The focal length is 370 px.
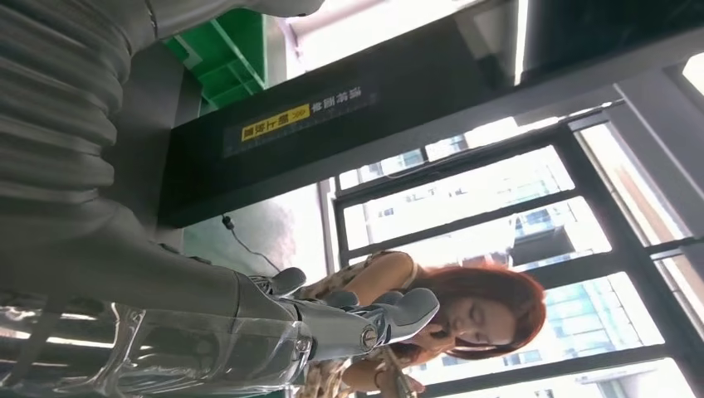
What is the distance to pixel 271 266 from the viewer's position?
0.753 metres

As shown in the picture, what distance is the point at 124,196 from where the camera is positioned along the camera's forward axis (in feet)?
1.392
